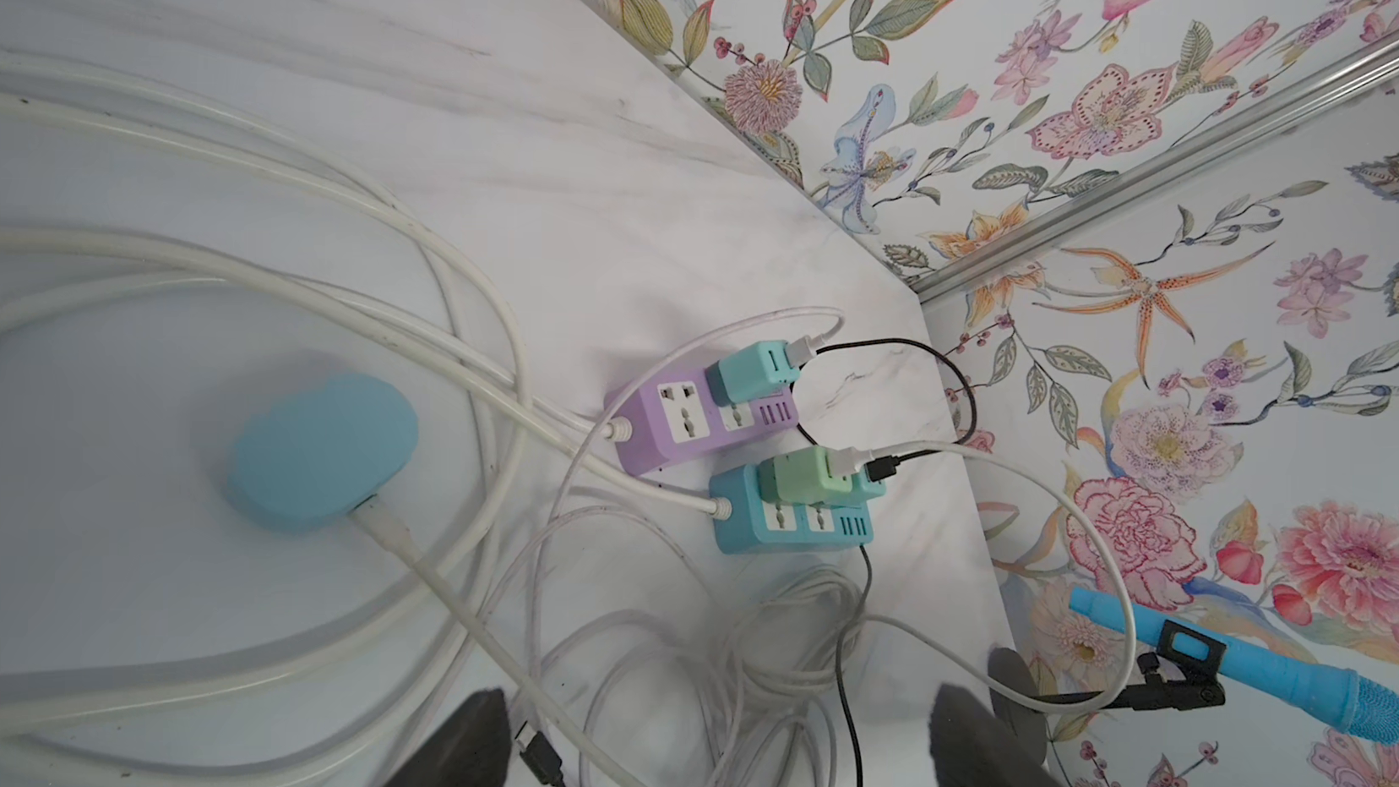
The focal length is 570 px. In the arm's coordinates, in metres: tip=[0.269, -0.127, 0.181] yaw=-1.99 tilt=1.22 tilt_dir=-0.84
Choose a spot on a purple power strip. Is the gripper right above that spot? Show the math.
Purple power strip: at (683, 426)
Spot straight below the gripper: (355, 755)
Gap right in the image ≈ 0.116 m
Gap up in the image ≈ 0.157 m
Image right, in the arm's axes = (cos(yaw), sin(yaw)) = (cos(-1.99), sin(-1.99)) = (-0.407, -0.913)
Image up, in the arm's axes = (-sin(yaw), cos(yaw)) = (0.913, -0.407)
Move = gap right × image right + gap up × image up = 0.116 × (-0.407, -0.913) + 0.157 × (0.913, -0.407) = (0.096, -0.170) m
Goal = tip + move = (0.269, -0.127) + (0.096, -0.170) = (0.365, -0.297) m
Length of the move = √(0.096² + (-0.170)²) = 0.195 m
Lined up (within 0.02 m)? 0.195 ≥ 0.02, so no
